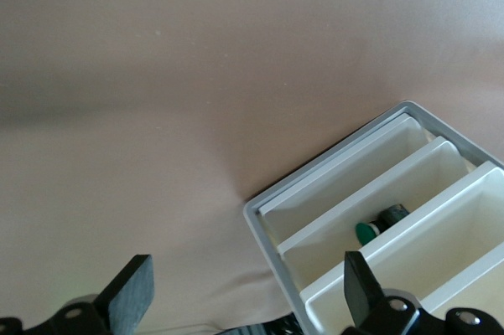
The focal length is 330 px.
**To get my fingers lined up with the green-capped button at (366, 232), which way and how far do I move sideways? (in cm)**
It's 13.9 cm right.

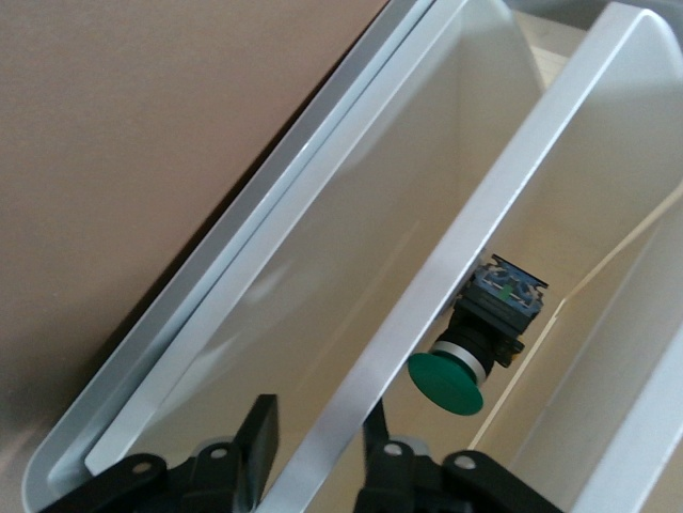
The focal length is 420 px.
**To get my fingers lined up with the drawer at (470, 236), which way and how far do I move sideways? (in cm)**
It's 5.1 cm right.

